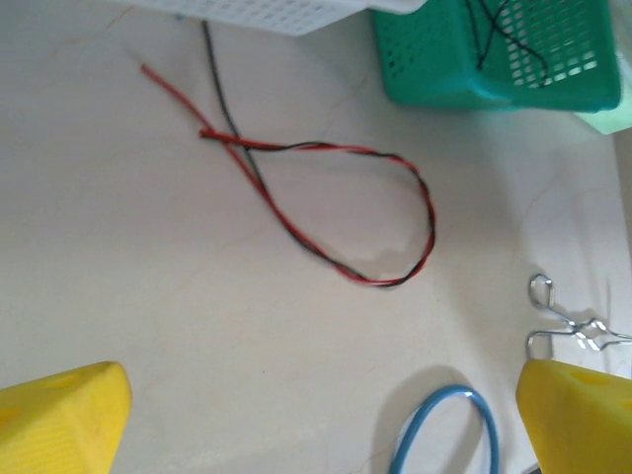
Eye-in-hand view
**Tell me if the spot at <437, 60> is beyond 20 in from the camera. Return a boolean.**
False

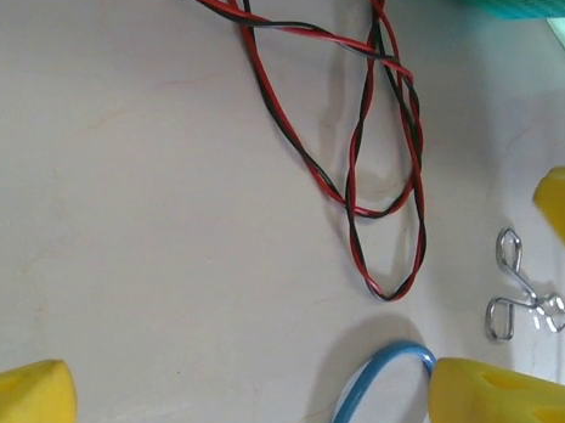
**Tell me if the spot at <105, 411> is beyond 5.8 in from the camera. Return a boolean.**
True

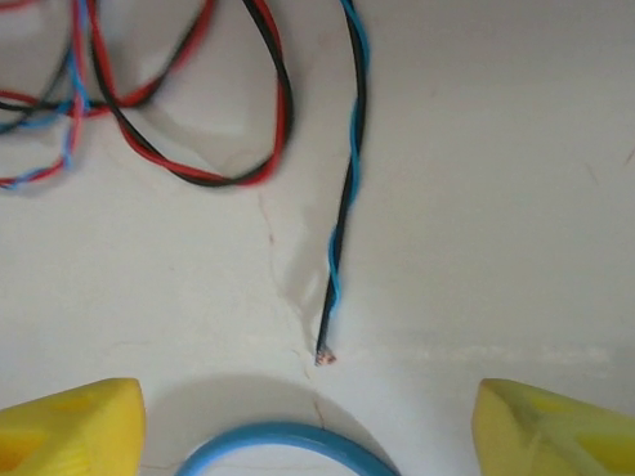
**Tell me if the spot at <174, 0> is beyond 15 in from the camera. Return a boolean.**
False

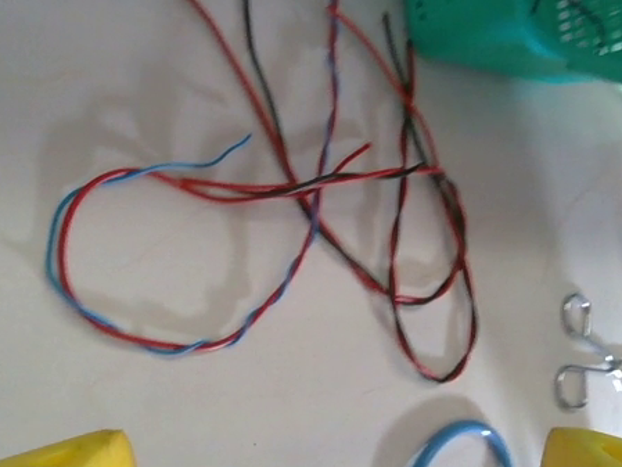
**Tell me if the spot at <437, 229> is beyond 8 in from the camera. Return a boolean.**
True

